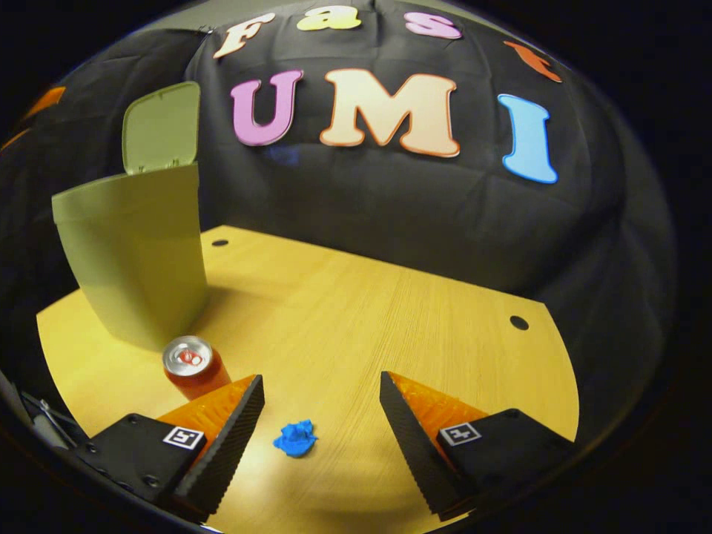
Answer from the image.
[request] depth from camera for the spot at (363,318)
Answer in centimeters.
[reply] 40.1 cm
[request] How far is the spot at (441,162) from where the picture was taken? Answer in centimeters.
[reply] 50.7 cm
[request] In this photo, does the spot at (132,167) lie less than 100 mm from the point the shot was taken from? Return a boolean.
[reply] False
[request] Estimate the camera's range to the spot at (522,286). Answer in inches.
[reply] 22.2 in
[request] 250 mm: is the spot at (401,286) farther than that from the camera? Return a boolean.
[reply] True
